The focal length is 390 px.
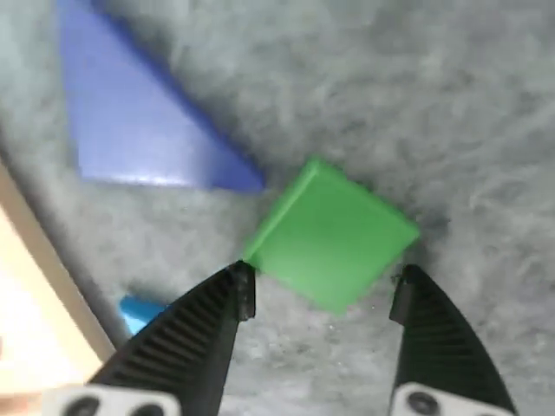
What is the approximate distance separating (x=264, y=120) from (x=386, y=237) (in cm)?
4.5

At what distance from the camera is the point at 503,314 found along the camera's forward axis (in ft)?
0.407

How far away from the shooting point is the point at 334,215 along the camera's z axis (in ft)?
0.340

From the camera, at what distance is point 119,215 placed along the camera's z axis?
0.375 ft

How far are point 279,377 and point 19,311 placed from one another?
0.090 m

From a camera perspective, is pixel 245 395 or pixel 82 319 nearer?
pixel 82 319

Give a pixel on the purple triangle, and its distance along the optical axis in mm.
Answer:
[138,129], 94 mm

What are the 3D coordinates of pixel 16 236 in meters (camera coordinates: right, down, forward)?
(-0.074, 0.008, 0.107)

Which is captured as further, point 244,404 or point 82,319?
point 244,404

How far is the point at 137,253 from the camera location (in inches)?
4.72

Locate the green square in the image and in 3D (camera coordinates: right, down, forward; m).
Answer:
[335, 234], at (0.013, 0.007, 0.106)

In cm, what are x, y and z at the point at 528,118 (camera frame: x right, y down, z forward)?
(6.0, -2.2, 9.8)

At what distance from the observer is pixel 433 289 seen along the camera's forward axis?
0.105m

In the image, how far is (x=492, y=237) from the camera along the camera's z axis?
112mm

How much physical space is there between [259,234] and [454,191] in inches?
2.16

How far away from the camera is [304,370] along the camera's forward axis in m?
0.138

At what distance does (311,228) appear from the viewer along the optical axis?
0.106 metres

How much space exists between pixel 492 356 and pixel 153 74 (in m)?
0.135

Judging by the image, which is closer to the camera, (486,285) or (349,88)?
(349,88)
